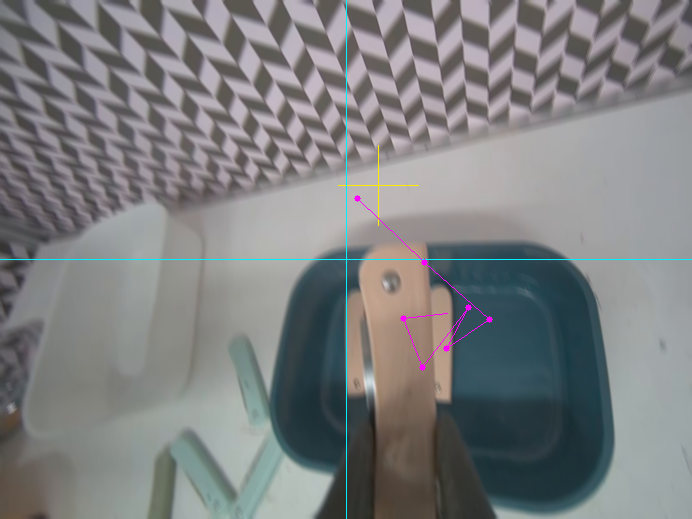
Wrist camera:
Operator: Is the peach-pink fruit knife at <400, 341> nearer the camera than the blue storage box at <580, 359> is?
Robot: yes
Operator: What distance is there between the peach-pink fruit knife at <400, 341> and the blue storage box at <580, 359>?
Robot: Straight line: 18.9 cm.
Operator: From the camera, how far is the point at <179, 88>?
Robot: Depth: 34.2 cm.
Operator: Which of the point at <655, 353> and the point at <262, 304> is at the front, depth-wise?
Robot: The point at <655, 353>, by the look of it.
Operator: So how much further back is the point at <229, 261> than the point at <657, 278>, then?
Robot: Roughly 17.2 cm farther from the camera.
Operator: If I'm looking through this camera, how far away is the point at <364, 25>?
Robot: It's 27.1 cm away.
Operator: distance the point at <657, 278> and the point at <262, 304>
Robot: About 38.5 cm, straight-line.
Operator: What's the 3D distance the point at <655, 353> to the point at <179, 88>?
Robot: ~50.8 cm
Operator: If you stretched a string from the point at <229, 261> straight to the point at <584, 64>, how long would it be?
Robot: Approximately 45.3 cm.
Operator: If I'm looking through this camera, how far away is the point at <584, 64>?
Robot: Maybe 27.9 cm.
